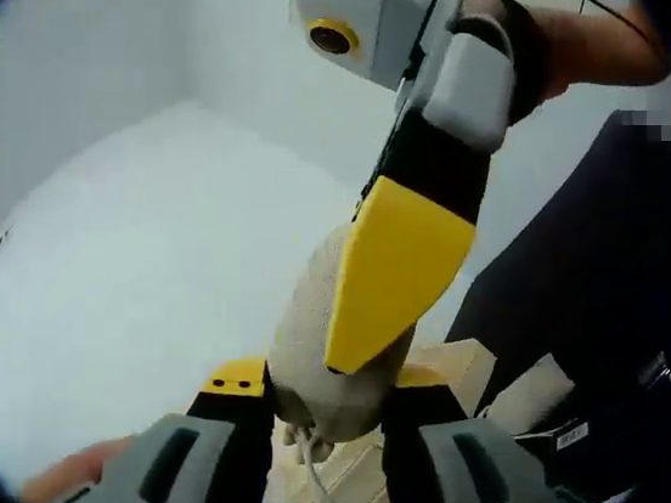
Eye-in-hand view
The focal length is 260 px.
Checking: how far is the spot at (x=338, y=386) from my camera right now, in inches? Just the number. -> 2.9
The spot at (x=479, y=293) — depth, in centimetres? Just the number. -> 63.5
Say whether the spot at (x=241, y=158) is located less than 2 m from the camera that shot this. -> yep
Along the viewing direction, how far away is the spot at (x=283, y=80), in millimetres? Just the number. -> 756
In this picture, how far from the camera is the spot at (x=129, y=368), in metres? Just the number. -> 0.427
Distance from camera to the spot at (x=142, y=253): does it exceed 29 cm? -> yep
